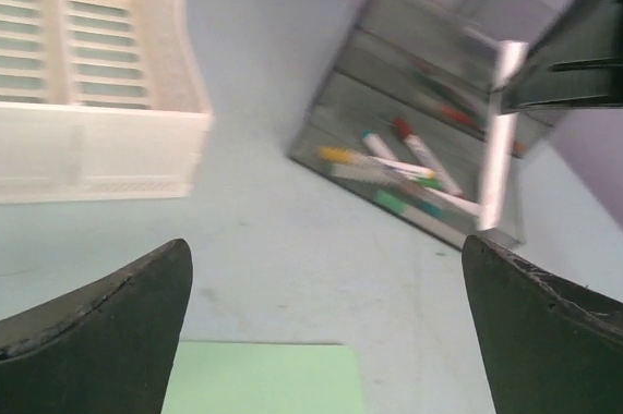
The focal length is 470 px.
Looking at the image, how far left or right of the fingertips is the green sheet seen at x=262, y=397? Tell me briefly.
Roughly 1.7 in to the left.
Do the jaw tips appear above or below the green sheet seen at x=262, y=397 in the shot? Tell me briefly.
The jaw tips appear above the green sheet seen at x=262, y=397 in the shot.
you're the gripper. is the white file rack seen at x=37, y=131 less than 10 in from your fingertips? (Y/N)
Y
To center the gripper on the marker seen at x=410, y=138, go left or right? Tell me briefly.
I'm going with right.
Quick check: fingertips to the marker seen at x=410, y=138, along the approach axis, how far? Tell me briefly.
12.2 in more.
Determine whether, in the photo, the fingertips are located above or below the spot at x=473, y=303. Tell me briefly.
In the photo, the fingertips are above the spot at x=473, y=303.
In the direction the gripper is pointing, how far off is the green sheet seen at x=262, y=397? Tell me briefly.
Close to 0.4 in.
